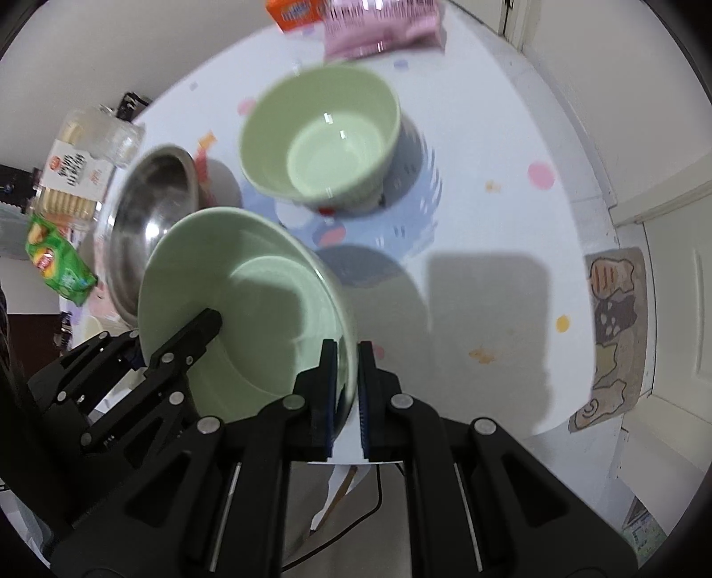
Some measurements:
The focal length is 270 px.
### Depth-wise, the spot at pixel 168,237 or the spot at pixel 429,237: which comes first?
The spot at pixel 168,237

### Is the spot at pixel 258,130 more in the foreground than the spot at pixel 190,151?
Yes

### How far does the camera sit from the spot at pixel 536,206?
16.9 centimetres

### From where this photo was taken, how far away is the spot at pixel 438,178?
19.3 centimetres

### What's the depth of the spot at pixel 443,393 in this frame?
18.4 centimetres

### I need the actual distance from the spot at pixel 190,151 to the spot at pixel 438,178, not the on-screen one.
28.9 centimetres

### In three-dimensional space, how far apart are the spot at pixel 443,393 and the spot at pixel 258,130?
24.9 centimetres

